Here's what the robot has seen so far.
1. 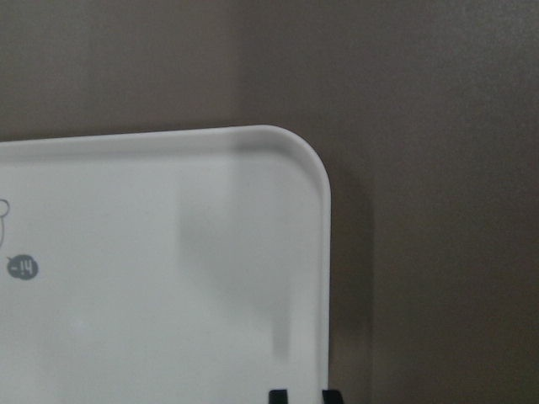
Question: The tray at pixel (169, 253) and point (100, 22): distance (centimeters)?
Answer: I get 16.2 centimetres.

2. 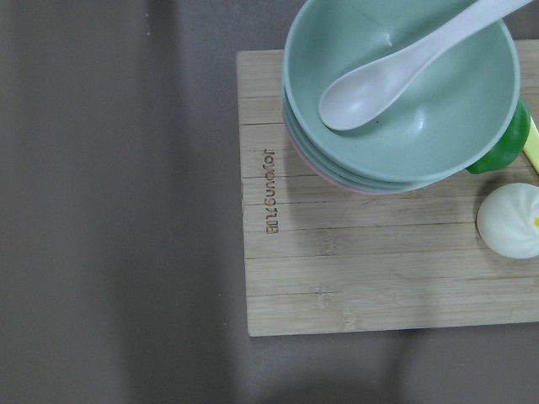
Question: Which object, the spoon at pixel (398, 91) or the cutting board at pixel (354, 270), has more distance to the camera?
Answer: I'd go with the cutting board.

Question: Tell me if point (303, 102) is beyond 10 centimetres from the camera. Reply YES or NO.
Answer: YES

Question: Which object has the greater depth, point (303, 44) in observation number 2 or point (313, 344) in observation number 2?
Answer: That's point (313, 344) in observation number 2.

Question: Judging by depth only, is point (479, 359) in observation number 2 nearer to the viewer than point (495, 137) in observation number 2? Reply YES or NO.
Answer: NO

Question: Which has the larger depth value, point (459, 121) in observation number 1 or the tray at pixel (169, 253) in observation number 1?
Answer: The farther one is the tray at pixel (169, 253) in observation number 1.

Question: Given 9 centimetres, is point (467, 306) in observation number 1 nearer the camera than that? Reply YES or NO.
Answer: NO

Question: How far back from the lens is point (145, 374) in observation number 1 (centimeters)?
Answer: I'd say 21.4 centimetres.

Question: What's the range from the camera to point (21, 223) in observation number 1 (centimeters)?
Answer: It's about 24.4 centimetres away.

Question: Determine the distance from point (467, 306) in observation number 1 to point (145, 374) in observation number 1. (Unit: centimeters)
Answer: approx 16.9 centimetres

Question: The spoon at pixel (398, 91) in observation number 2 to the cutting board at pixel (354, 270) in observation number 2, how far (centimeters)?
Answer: It's about 14.6 centimetres.

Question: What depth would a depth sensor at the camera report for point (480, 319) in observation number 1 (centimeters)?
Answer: Roughly 16.9 centimetres from the viewpoint.

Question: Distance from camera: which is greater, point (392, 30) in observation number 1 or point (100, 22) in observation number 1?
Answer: I'd go with point (100, 22) in observation number 1.

